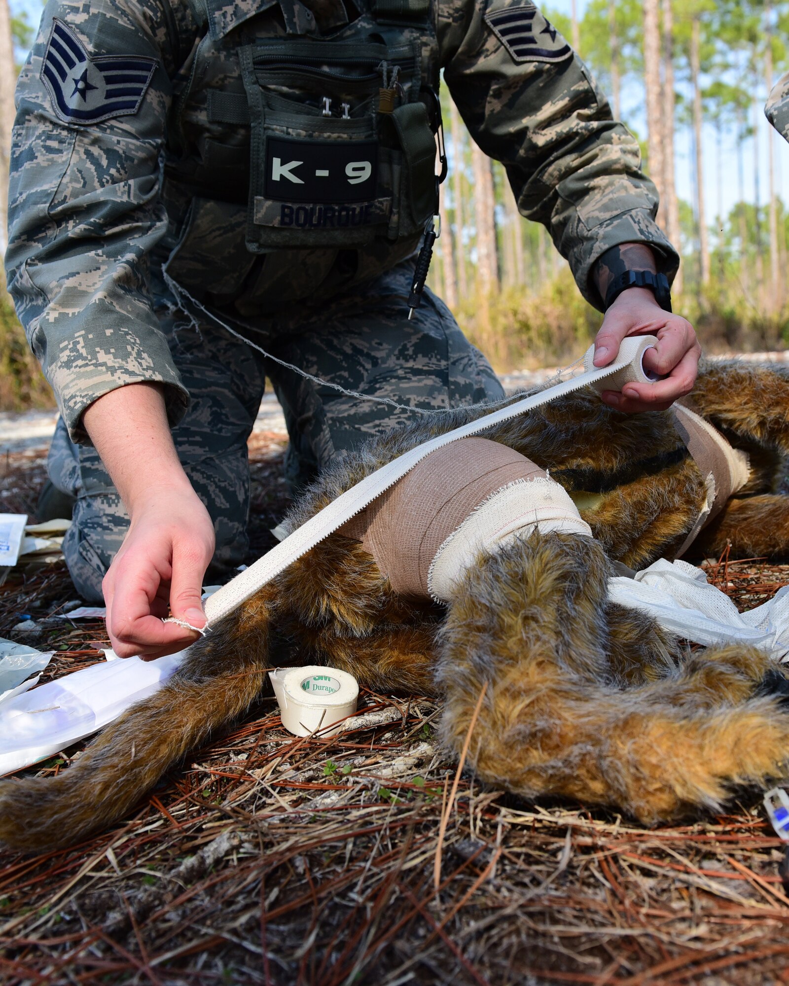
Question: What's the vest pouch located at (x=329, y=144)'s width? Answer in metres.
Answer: 0.142 metres

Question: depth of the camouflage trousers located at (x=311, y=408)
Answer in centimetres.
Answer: 93.8 centimetres

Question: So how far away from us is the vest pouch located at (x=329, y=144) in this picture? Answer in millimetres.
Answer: 805 millimetres

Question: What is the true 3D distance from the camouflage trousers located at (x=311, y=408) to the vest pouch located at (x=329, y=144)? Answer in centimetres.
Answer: 24.5 centimetres

